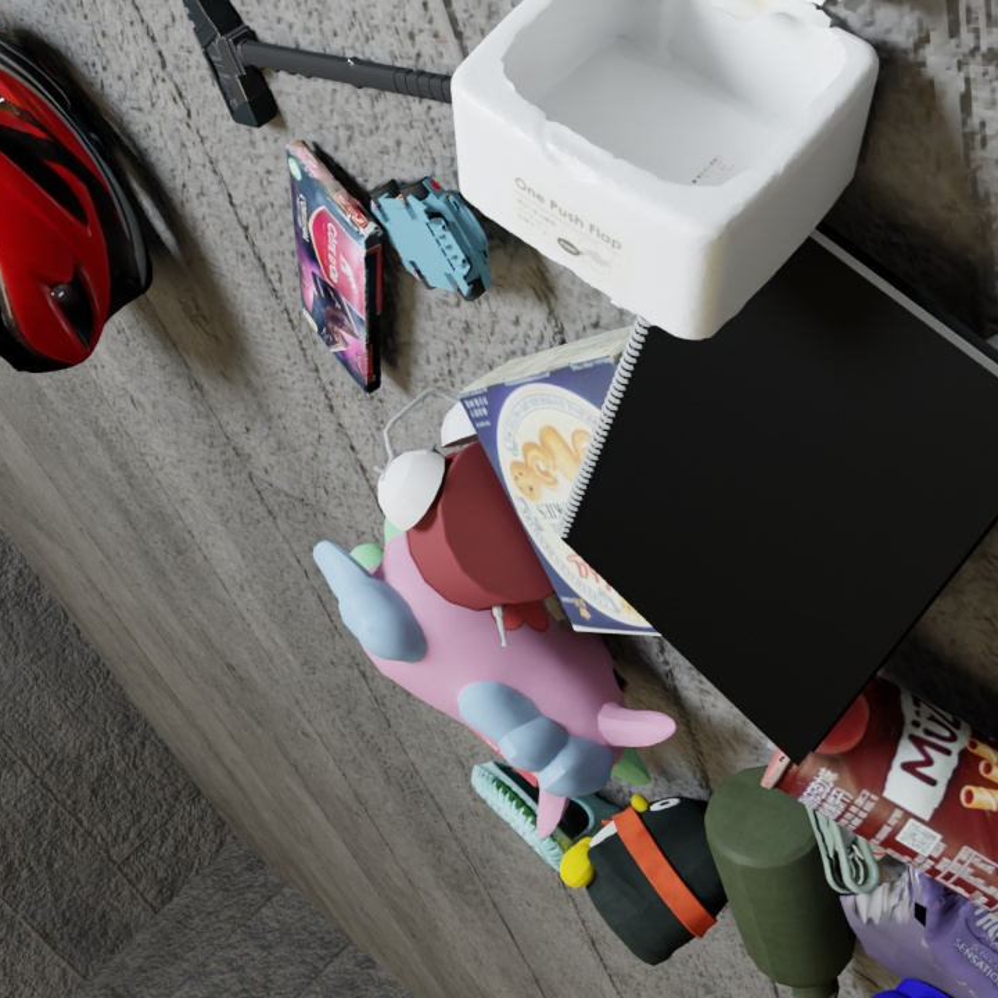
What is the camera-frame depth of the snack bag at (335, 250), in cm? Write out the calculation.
Opposite edges: (292, 142), (372, 392)
Actual size across the view ≈ 14.8 cm
Size in pixels = √((372 - 292)² + (392 - 142)²) = 262 px
Focal length ≈ 1270 px
Depth = focal length · actual size / size in pixels = 1270 · 14.8 / 262 = 71.7 cm
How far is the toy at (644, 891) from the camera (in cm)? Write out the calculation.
Opposite edges: (589, 898), (706, 803)
Actual size across the view ≈ 10.2 cm
Size in pixels = √((706 - 589)² + (898 - 803)²) = 151 px
Depth = focal length · actual size / size in pixels = 1270 · 10.2 / 151 = 85.8 cm
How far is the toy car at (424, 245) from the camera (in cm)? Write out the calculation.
Opposite edges: (407, 181), (472, 300)
Actual size across the view ≈ 6.5 cm
Size in pixels = √((472 - 407)² + (300 - 181)²) = 136 px
Depth = focal length · actual size / size in pixels = 1270 · 6.5 / 136 = 60.7 cm
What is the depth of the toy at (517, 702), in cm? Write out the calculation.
Opposite edges: (330, 541), (579, 798)
Actual size across the view ≈ 21.1 cm
Size in pixels = √((579 - 330)² + (798 - 541)²) = 358 px
Depth = focal length · actual size / size in pixels = 1270 · 21.1 / 358 = 74.9 cm
